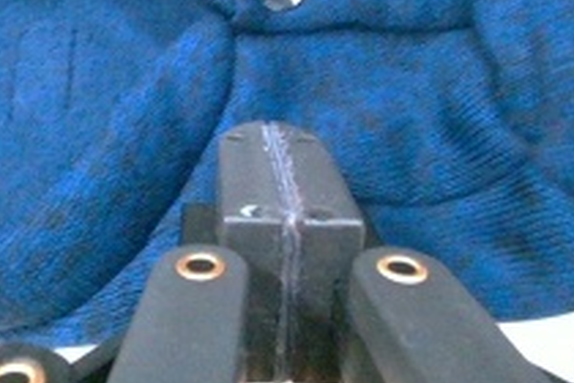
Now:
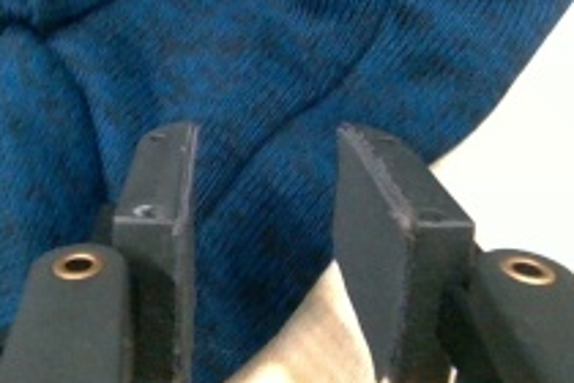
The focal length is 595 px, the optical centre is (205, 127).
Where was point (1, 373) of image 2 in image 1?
on the gripper
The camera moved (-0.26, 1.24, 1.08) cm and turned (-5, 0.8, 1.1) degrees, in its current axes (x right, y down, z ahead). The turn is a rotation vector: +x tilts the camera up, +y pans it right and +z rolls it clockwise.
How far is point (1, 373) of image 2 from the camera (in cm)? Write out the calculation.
In image 1: it moves with the camera, so can't triangulate
Depth by eye ~ 5.3 cm
